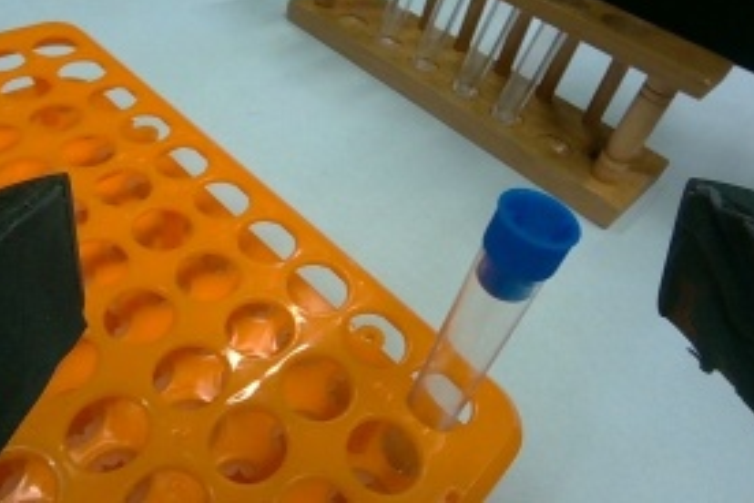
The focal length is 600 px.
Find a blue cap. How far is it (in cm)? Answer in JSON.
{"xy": [534, 228], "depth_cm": 11.4}
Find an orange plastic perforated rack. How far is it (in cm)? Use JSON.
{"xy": [222, 397], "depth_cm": 14.3}
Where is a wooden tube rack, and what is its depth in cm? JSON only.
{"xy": [588, 159], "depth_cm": 30.8}
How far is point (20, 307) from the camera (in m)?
0.071
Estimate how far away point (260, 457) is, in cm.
13.7
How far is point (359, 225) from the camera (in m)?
0.265
